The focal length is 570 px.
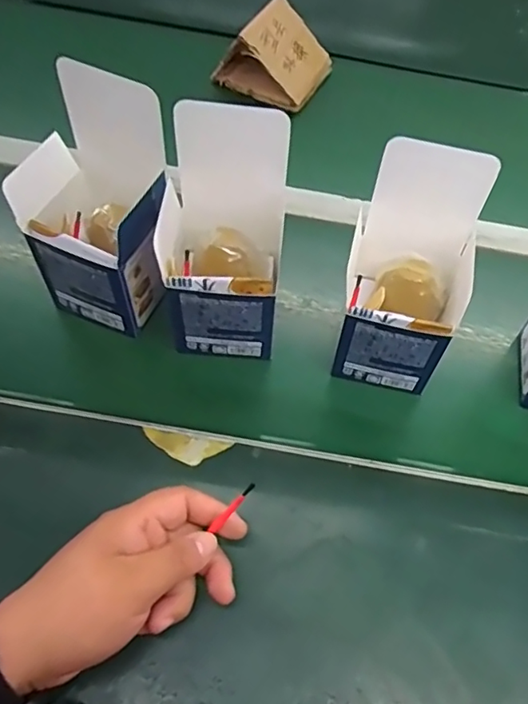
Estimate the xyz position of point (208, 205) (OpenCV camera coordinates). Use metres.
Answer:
(-0.042, -0.113, 0.449)

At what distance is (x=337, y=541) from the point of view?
413 millimetres

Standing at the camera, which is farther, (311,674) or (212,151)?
(212,151)

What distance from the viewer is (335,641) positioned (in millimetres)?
376

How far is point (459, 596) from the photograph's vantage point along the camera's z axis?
1.268 feet

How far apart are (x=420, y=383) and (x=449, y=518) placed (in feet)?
0.37

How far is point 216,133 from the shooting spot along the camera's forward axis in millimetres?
408

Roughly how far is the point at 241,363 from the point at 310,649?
23.2cm

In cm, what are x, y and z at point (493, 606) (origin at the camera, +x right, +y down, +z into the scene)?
(16.2, 17.8, 38.2)

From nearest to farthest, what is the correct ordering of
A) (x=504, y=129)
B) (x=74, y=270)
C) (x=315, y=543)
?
(x=315, y=543)
(x=74, y=270)
(x=504, y=129)

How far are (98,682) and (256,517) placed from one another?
0.462 feet

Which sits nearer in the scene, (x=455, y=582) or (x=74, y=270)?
(x=455, y=582)

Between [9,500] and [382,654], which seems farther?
[9,500]

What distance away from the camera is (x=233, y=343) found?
478mm

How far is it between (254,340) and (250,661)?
0.24 m

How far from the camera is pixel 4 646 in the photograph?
0.30m

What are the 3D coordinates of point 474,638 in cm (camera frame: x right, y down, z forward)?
(14.5, 19.6, 37.3)

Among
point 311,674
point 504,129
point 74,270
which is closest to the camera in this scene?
point 311,674

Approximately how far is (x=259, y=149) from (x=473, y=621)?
0.36 meters

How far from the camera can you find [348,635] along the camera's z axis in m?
0.38

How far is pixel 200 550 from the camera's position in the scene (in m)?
0.35

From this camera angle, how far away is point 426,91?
73.0 cm

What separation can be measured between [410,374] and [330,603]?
18.8 cm
